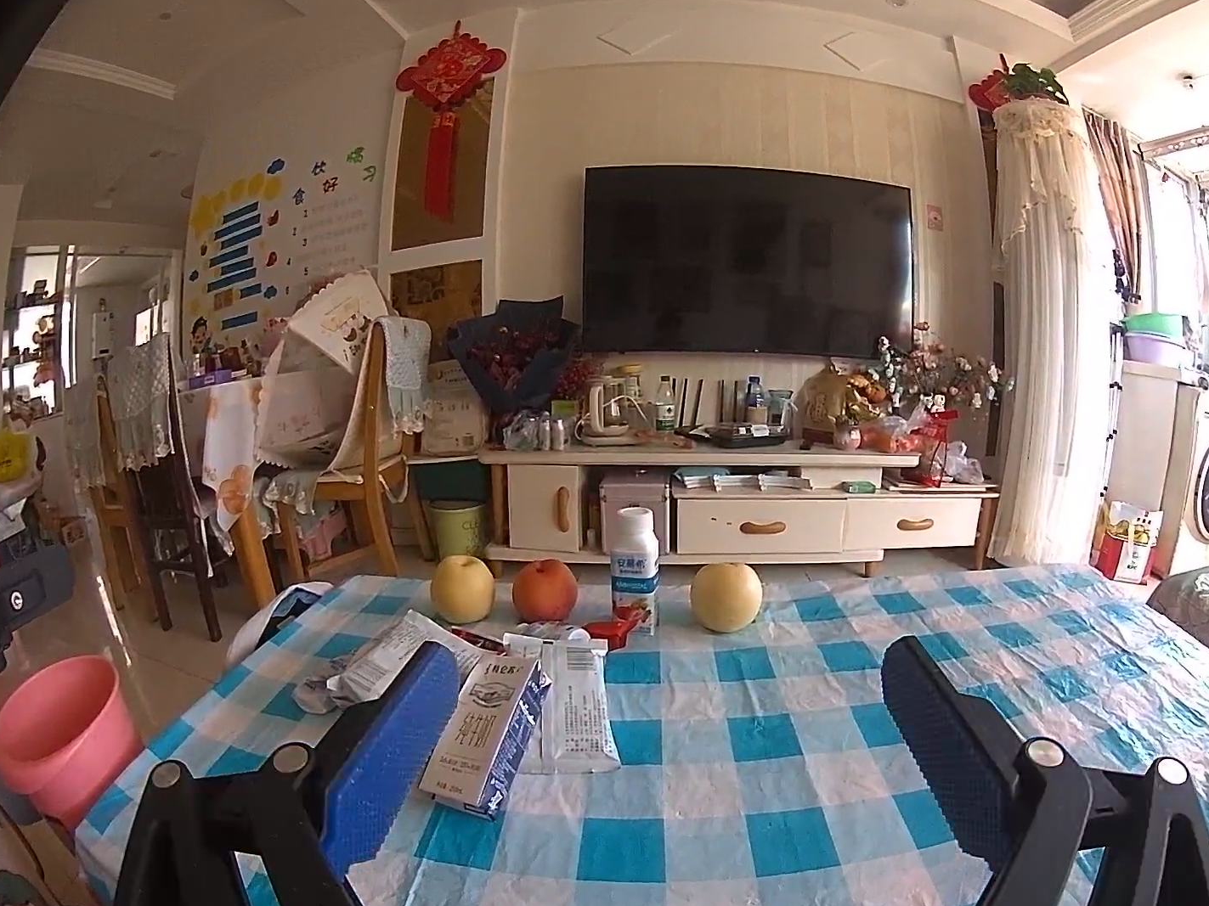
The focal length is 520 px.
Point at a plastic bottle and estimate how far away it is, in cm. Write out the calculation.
Position in the image: (634, 555)
Endpoints: (633, 507), (633, 613)
Size in the image = 613 - 507 = 106 px
True size ~ 11.6 cm
Depth = focal length * true size / size in the image = 520 * 11.6 / 106 = 56.9 cm
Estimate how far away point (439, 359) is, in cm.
181.8
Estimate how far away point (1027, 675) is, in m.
0.433
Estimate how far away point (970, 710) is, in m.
0.077
